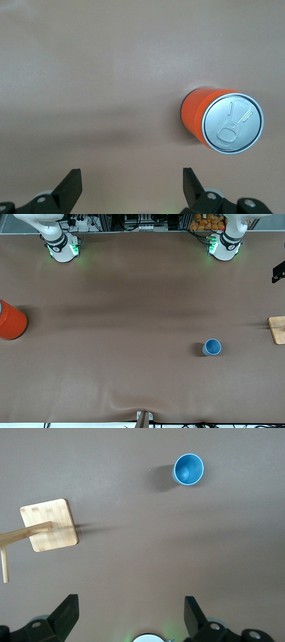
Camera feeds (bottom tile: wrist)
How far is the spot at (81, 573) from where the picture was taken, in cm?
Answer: 65.8 cm
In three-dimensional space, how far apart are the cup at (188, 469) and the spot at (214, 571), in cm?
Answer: 36.6 cm
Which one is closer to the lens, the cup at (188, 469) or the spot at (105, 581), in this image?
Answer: the cup at (188, 469)
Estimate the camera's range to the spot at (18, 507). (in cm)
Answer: 60.7 cm
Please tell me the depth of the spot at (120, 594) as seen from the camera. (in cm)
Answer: 67.5 cm
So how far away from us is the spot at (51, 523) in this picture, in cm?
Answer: 60.6 cm
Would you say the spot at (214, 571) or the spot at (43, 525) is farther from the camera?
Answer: the spot at (214, 571)
